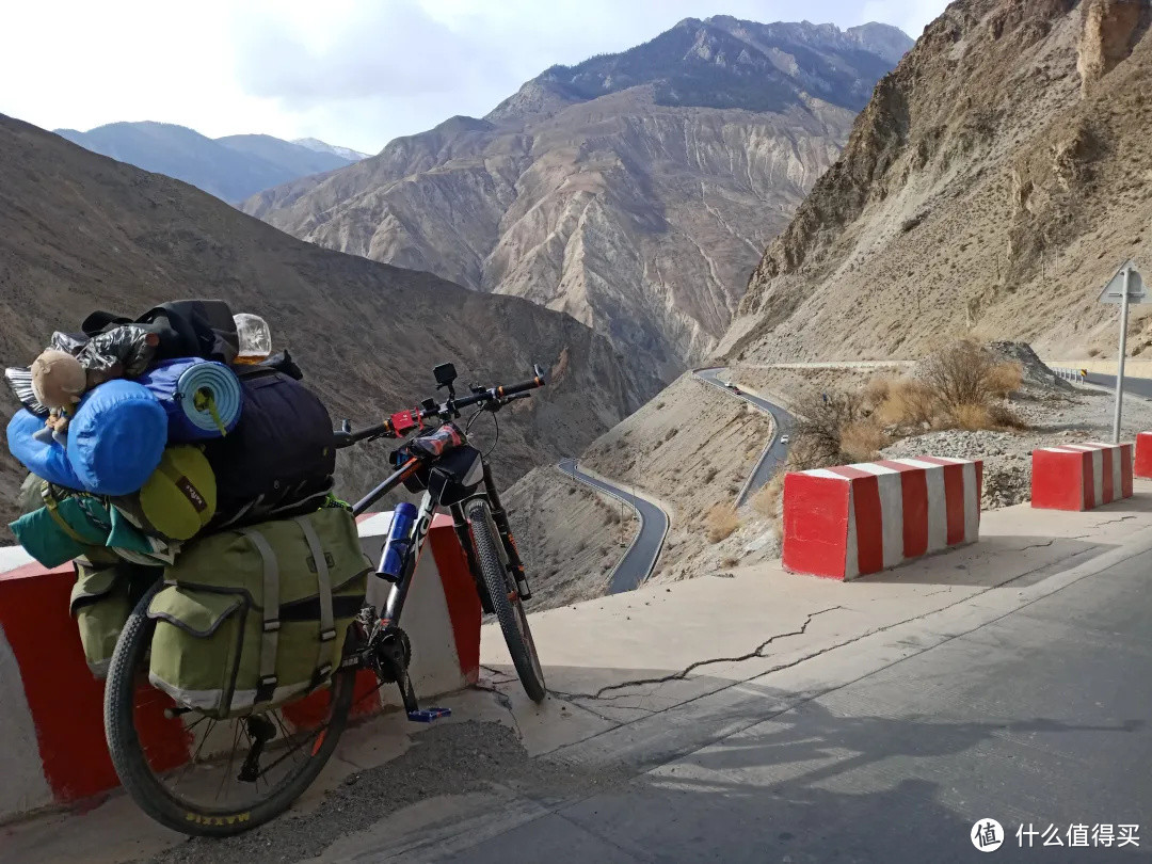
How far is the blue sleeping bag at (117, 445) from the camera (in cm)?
249.0
